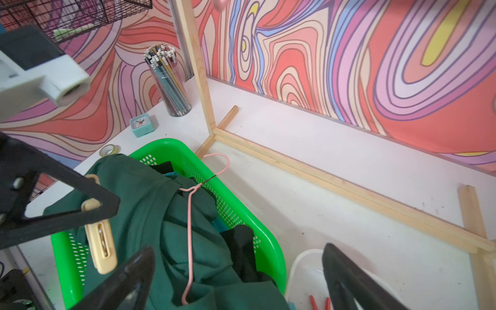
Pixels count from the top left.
As seen in the frame, on which horizontal side of the fingertips is the green basket @ (161, 151)?
Left.

Is the yellow clothespin located up or down from the green basket @ (161, 151), as seen in the picture?
Down.

If the goal is alignment with the yellow clothespin, is the correct sideways move for the gripper right or left?
Left.

is the green basket @ (161, 151) closer to the camera than the yellow clothespin or farther? one word please
Farther.

